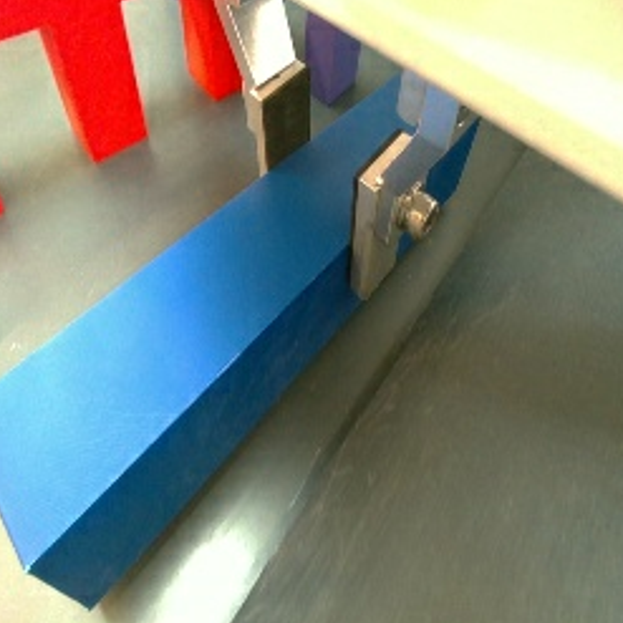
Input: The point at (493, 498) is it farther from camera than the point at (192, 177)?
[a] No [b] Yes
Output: a
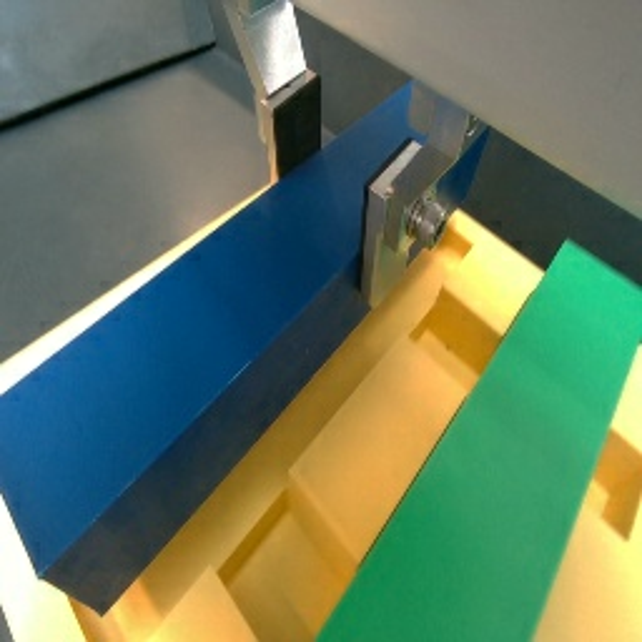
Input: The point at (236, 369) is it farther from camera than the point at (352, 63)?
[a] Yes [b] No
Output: b
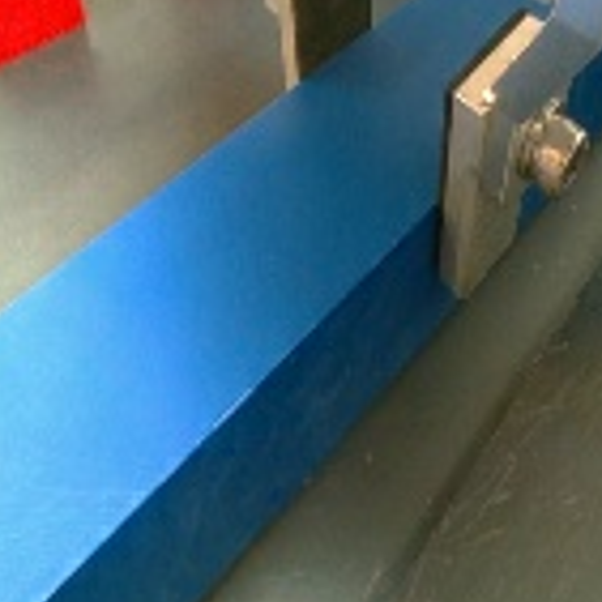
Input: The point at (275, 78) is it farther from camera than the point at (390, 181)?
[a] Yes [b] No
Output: a
